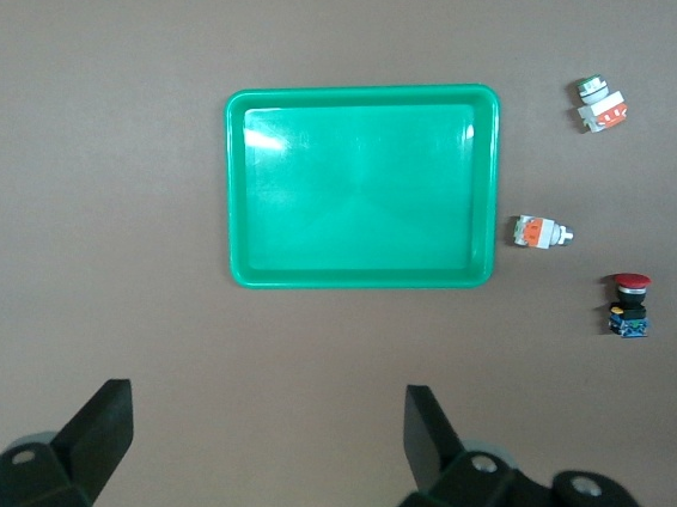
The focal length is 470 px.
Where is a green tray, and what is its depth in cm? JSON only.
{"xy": [361, 187], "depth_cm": 60.7}
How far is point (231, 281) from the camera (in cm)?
63.7
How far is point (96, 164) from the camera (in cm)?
62.0
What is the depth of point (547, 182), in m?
0.59
